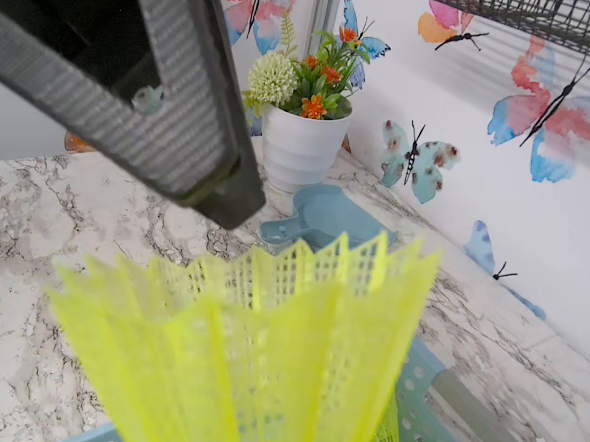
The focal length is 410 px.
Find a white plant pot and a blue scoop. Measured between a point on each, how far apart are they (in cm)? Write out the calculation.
White plant pot: at (301, 143), depth ≈ 54.4 cm
Blue scoop: at (326, 216), depth ≈ 57.3 cm
Offset across the image ≈ 9.5 cm
Depth offset = 57.3 - 54.4 = 2.9 cm
Distance = √(offset across the image² + depth offset²) = √(9.5² + 2.9²) = 9.9 cm
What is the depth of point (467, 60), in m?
0.519
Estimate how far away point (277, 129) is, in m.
0.544
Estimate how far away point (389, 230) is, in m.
0.576
